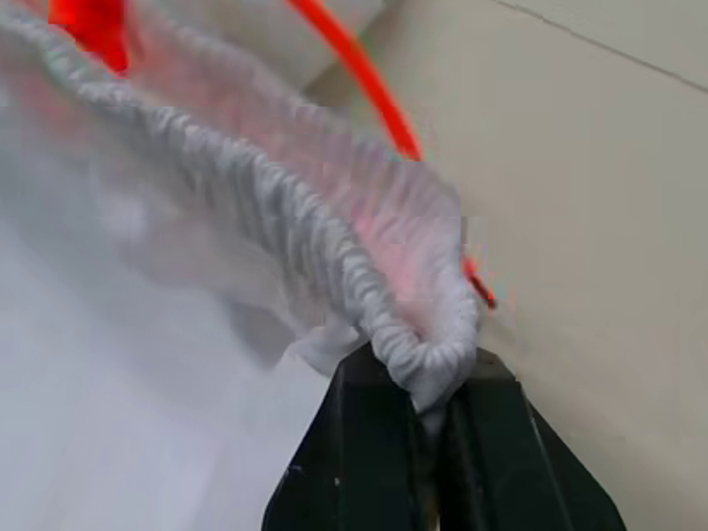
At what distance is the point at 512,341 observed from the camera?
0.598 feet

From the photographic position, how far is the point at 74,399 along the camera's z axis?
184 millimetres

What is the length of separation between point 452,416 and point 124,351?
5.32 inches

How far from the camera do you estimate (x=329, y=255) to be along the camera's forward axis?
0.084 m

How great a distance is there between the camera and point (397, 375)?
0.074 meters

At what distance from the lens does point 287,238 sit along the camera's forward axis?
94mm

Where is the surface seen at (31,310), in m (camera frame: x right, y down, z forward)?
(-0.099, 0.014, 0.207)

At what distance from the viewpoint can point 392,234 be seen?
9.8 centimetres

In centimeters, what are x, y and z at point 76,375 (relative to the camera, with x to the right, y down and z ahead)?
(-7.8, 3.1, 18.9)

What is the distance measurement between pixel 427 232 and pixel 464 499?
0.134ft

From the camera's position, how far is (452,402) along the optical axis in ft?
0.240

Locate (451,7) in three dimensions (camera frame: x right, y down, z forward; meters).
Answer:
(0.039, -0.105, 0.283)

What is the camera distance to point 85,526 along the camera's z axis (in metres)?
0.161

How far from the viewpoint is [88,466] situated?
0.171m
